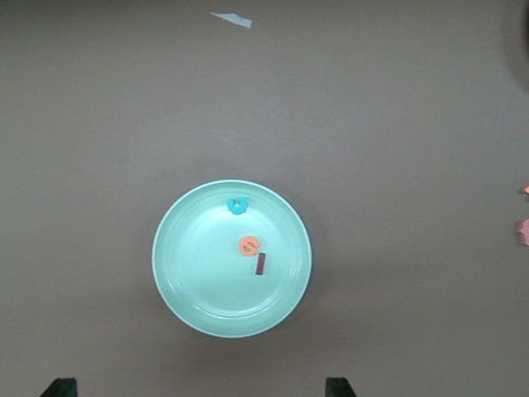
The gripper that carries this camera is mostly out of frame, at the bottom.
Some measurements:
The separation between the fingertips and the pale mint-green round plate at (210,283) measures 37.7 cm.
